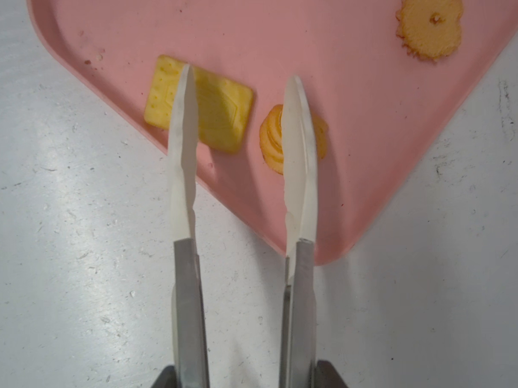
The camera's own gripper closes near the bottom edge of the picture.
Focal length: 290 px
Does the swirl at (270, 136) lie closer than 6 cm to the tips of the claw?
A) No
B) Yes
A

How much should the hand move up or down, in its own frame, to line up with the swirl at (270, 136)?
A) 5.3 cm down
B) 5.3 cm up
B

